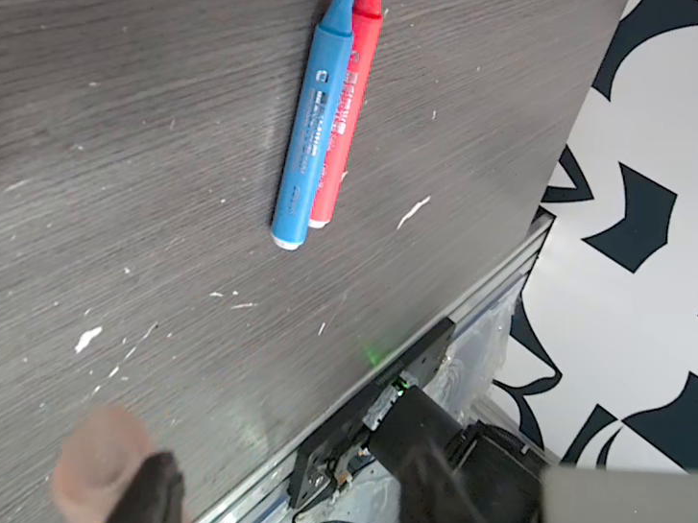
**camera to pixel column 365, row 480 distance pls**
60.1 cm

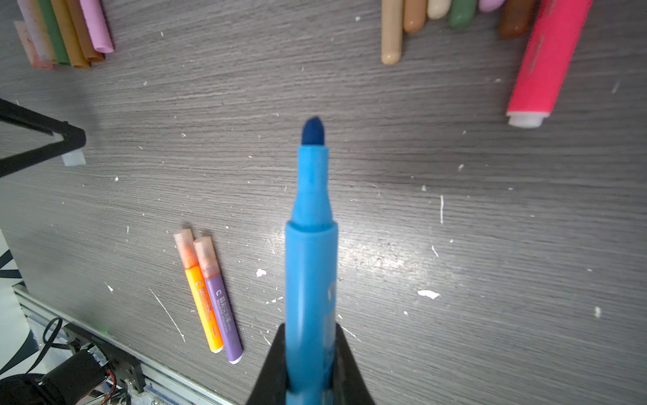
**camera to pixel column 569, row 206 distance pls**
11.5 cm

